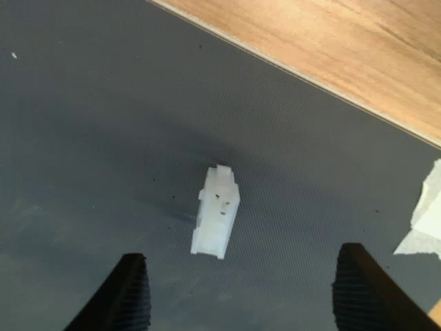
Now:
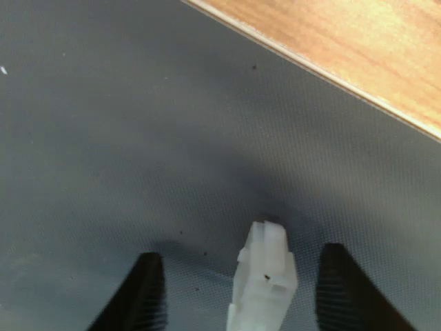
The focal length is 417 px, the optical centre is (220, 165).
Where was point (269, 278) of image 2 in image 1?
[219, 197]
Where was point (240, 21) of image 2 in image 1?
[187, 13]
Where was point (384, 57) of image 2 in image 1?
[290, 36]
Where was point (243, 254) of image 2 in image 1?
[202, 193]
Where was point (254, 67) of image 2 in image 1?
[200, 46]
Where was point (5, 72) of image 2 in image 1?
[15, 57]
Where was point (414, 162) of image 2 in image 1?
[320, 113]
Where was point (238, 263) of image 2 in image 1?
[199, 201]
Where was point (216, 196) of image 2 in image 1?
[179, 148]
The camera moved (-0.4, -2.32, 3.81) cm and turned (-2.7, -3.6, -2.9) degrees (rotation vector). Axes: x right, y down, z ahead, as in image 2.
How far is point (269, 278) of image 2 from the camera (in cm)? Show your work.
Same point in image 1: (219, 197)
Lens distortion: small
Without the rotation = (219, 197) rotated by (2.7, 3.6, 2.9) degrees = (244, 178)
Parallax in y = 178 - 278 = -100 px
Pixels from centre = 178 - 165 = 13 px
Depth = (focal length * move down - pixels from centre * move ahead) / parallax = (417 * (-2.32) - 13 * 3.81) / (-100) = (-967.44 - 49.53) / (-100) = -1016.97 / (-100) = 10.2 cm
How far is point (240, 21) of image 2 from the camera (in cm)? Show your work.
Same point in image 1: (187, 13)
Lens distortion: small
Without the rotation = (187, 13) rotated by (2.7, 3.6, 2.9) degrees = (221, -10)
Parallax in y = -10 - 21 = -31 px
Pixels from centre = -10 - 165 = -175 px
Depth = (focal length * move down - pixels from centre * move ahead) / parallax = (417 * (-2.32) - (-175) * 3.81) / (-31) = (-967.44 - (-666.75)) / (-31) = -300.69 / (-31) = 9.7 cm
